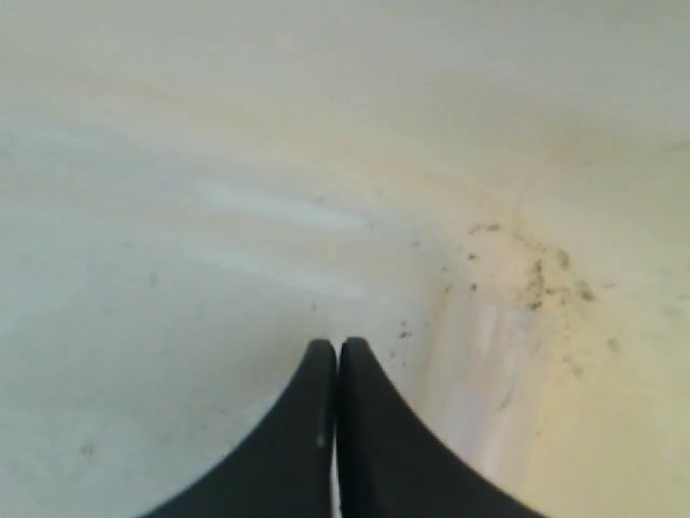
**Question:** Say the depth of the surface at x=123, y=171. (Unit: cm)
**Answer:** Approx. 11.6 cm

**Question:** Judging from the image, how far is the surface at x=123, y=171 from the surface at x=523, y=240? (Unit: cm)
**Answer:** Approx. 9.9 cm

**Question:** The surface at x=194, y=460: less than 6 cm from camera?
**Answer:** No

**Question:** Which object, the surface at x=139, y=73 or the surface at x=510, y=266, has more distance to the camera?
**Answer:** The surface at x=510, y=266

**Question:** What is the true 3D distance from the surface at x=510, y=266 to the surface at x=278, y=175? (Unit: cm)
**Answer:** Approx. 6.6 cm

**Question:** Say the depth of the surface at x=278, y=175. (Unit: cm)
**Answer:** Approx. 12.6 cm

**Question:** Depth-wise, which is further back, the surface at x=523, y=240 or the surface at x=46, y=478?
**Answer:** The surface at x=523, y=240

